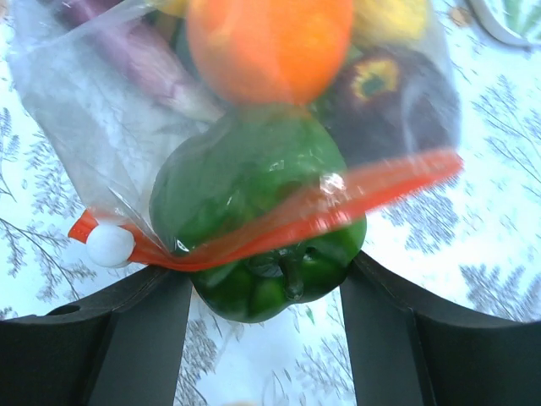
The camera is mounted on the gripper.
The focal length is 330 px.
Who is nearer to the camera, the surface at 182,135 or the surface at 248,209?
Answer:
the surface at 248,209
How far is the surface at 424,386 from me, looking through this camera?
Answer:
around 66 millimetres
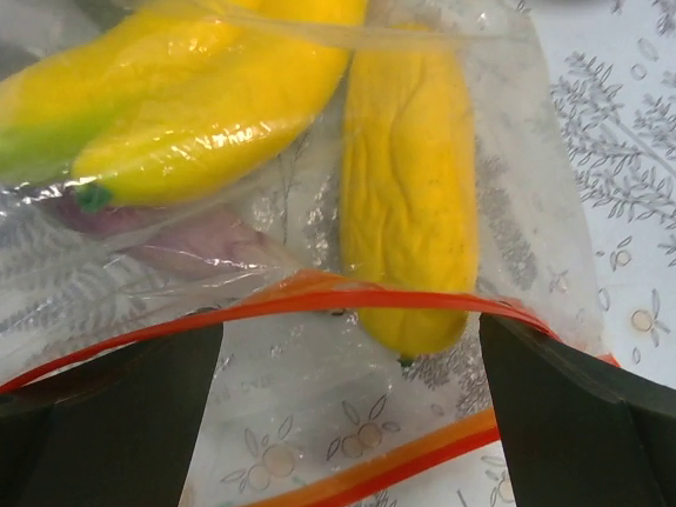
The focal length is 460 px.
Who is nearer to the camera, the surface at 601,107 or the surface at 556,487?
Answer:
the surface at 556,487
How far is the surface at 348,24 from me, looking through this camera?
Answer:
around 173 millimetres
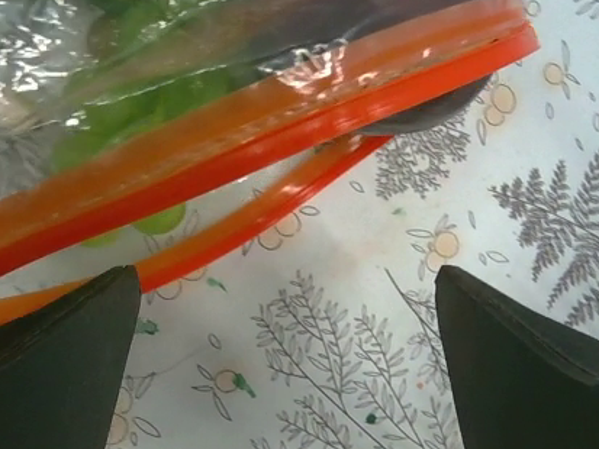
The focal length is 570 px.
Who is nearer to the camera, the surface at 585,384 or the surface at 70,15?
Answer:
the surface at 585,384
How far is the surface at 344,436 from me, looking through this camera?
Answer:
around 209 millimetres
